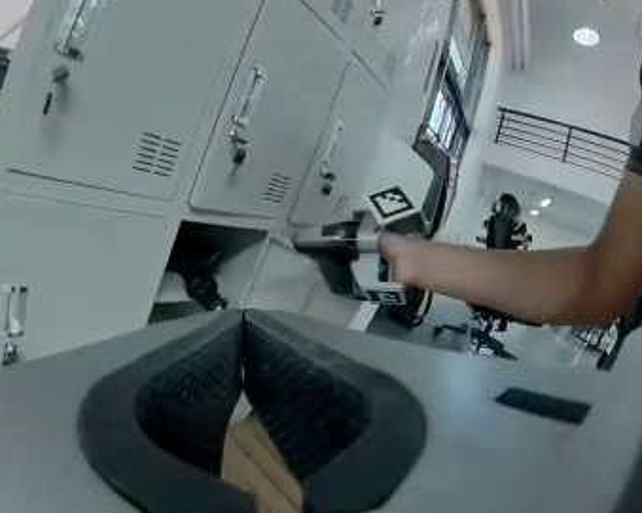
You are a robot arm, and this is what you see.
Prompt: Length of the straight line joining pixel (294, 184) and the umbrella at (197, 292)?
(A) 18 centimeters
(B) 36 centimeters
Response: B

Prompt: Length of the straight line joining pixel (25, 156) and pixel (199, 176)?
(A) 12 centimeters
(B) 18 centimeters
(C) 28 centimeters
Response: C

Prompt: Length of the straight line joining pixel (309, 84) and pixel (493, 224)?
(A) 219 centimeters
(B) 110 centimeters
Response: A

